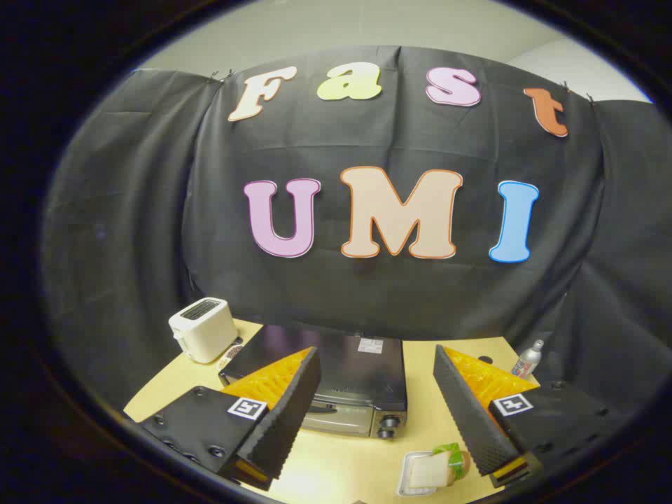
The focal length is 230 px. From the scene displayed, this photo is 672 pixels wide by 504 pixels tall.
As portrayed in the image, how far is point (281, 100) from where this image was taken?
672mm

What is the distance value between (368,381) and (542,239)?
0.76 meters

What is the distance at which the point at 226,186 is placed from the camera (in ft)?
2.63

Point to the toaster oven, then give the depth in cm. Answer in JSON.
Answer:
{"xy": [348, 386], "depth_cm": 32.5}

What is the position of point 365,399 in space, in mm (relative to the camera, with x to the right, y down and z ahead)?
(34, 267, 291)

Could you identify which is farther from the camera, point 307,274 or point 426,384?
point 307,274

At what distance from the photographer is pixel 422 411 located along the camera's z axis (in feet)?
1.32

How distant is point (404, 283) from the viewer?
71.8cm

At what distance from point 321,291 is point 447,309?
0.45 metres

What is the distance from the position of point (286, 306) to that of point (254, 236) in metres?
0.33

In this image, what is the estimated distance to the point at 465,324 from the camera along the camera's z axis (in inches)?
27.41

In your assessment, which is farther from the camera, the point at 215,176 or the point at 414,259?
the point at 215,176

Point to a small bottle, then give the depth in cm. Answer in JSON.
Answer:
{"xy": [528, 359], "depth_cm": 36.4}

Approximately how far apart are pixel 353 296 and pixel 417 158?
558 mm

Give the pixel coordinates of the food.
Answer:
(433,467)

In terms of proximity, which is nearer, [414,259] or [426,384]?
[426,384]

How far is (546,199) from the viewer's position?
514 millimetres

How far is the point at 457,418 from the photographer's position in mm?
70

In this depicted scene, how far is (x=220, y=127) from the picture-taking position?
76.2 centimetres

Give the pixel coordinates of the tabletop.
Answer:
[418, 434]

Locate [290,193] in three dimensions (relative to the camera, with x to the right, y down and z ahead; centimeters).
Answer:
(-15.7, -22.2, 74.0)
